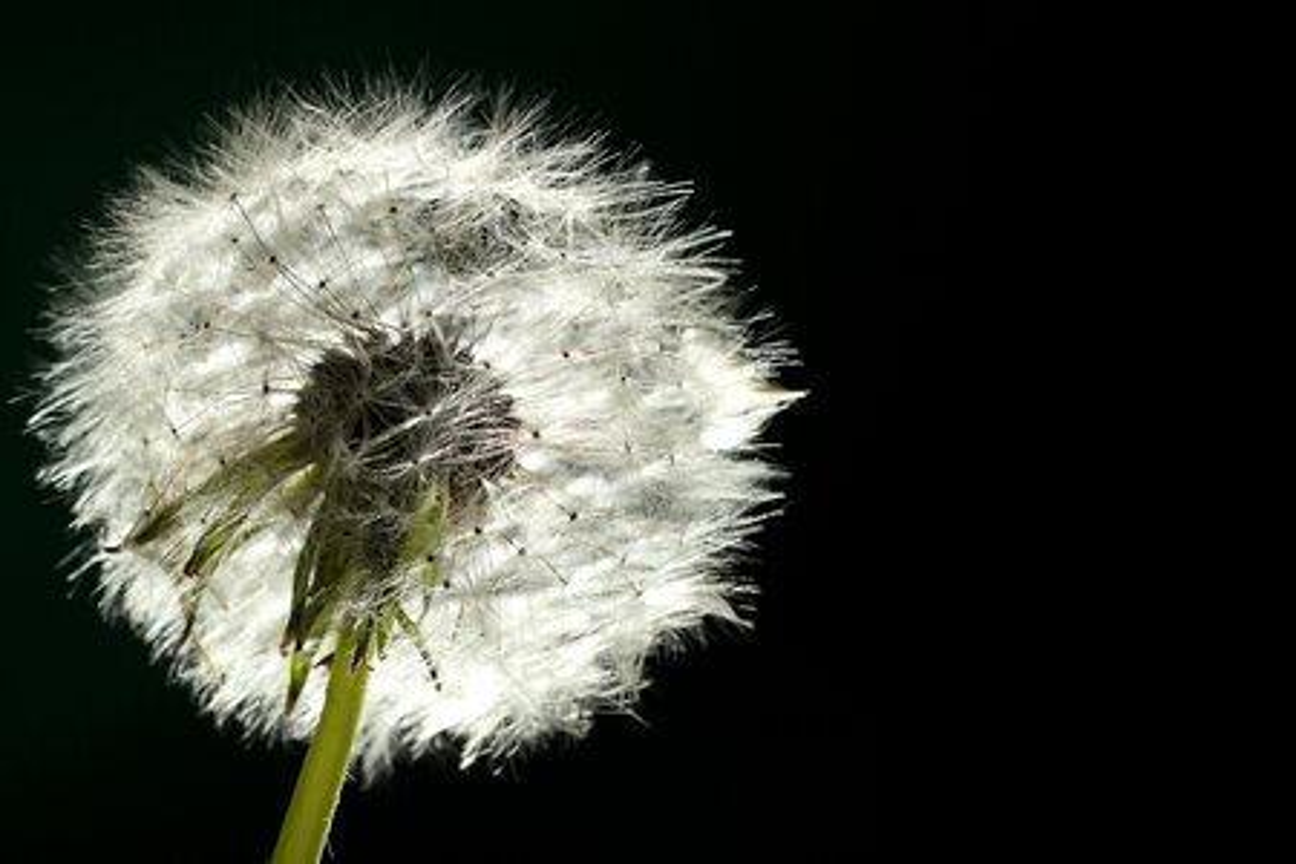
In three-dimensional space, how far apart are the dandelion seed @ column 407, row 419 and the spot at pixel column 756, row 387? Use centimeters. Tell me briefly.
Answer: Straight line: 2.5 centimetres.
Guess how far the dandelion seed is from the lens. Use centimeters. Answer in a sentence.
Answer: It's about 16.4 centimetres away.
Checking: how far is the spot at pixel column 620, row 606 from the spot at pixel column 217, row 344? Use centimeters. Answer in a sentence.
Answer: I get 2.8 centimetres.
